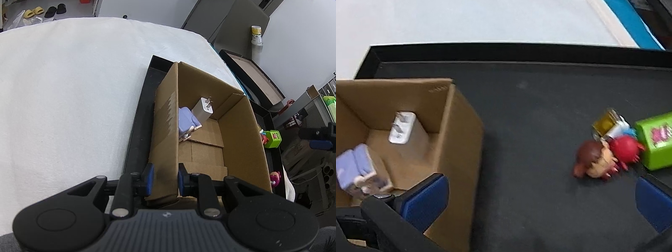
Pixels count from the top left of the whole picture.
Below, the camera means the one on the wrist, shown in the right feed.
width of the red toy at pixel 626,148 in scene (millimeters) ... 28
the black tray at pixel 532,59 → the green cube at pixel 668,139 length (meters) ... 0.189
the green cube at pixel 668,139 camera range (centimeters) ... 27.7
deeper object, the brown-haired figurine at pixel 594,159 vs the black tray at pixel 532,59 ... black tray
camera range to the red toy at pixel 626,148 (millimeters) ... 298
